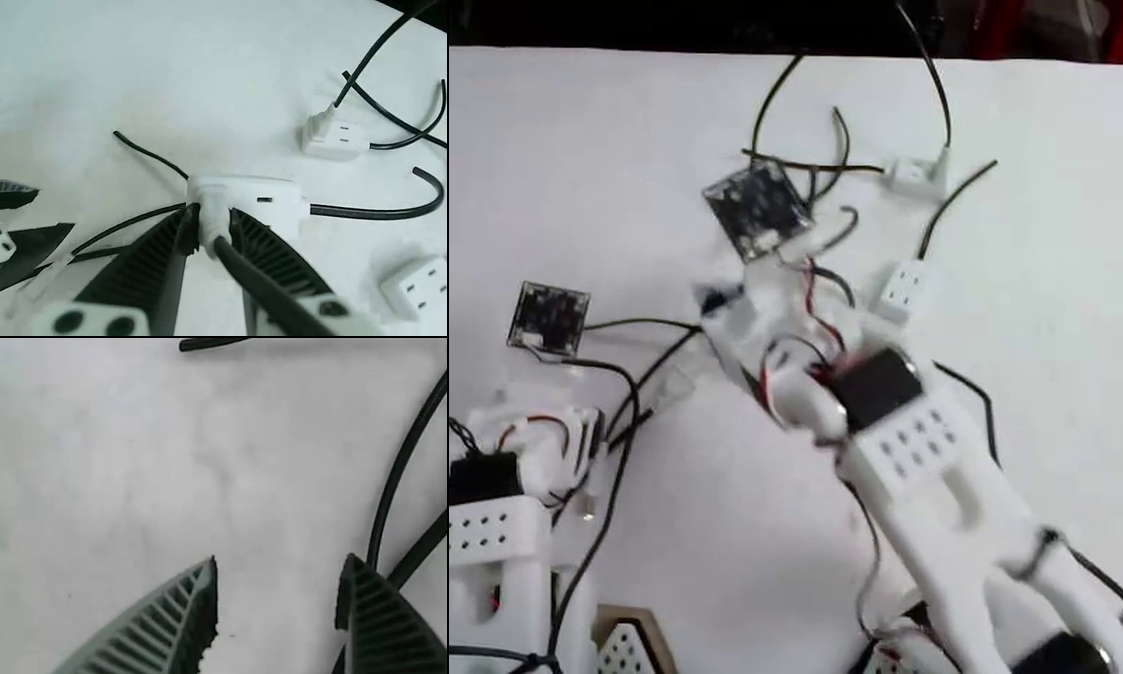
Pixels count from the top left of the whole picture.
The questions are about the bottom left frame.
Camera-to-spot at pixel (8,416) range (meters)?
about 0.186 m
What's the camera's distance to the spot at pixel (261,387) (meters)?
about 0.165 m
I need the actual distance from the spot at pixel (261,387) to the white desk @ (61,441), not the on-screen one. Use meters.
about 0.076 m
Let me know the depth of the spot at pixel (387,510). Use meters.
about 0.151 m
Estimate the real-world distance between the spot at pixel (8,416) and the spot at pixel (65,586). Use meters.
about 0.067 m
